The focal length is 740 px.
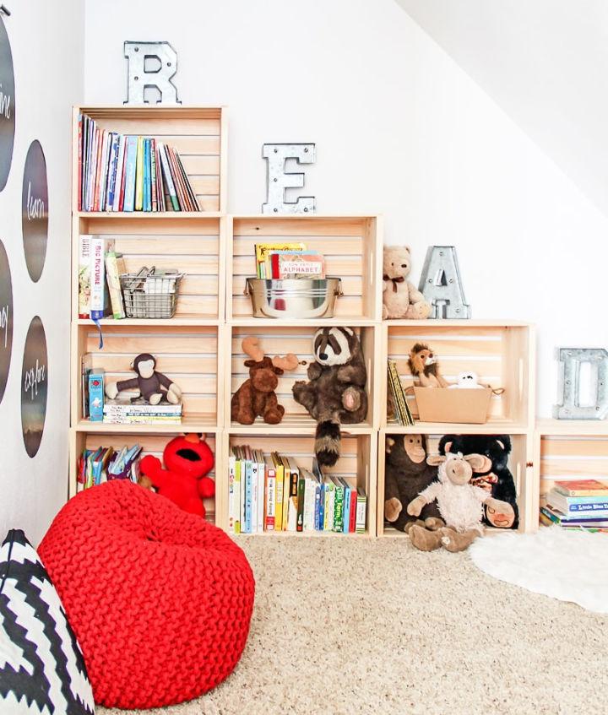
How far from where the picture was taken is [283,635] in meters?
1.71

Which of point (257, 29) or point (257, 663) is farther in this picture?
point (257, 29)

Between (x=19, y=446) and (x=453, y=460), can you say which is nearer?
(x=19, y=446)

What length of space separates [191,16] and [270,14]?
28 centimetres

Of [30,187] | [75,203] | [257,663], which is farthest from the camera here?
[75,203]

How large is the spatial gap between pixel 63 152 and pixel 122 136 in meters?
0.21

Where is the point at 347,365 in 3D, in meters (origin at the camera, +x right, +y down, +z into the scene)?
(0.15, 0.03, 2.50)

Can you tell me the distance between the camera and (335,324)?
7.89 ft

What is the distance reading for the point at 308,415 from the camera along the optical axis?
261cm

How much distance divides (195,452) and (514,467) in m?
1.11

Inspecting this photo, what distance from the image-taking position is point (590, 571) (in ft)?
6.96

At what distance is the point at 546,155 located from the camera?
263cm

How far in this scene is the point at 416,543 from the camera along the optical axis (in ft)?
7.58

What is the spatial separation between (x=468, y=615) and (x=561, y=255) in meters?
1.41

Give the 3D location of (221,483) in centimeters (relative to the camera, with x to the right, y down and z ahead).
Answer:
(-27, 41, 242)

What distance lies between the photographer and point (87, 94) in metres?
2.55

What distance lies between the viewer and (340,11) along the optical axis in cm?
259

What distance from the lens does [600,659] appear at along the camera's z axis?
1.64 meters

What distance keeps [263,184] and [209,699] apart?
1.72 m

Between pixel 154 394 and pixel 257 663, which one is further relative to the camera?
pixel 154 394

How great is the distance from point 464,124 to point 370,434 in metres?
1.16

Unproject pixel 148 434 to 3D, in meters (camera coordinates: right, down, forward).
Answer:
(-0.56, 0.27, 2.64)

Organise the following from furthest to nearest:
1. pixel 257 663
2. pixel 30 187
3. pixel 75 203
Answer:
pixel 75 203
pixel 30 187
pixel 257 663
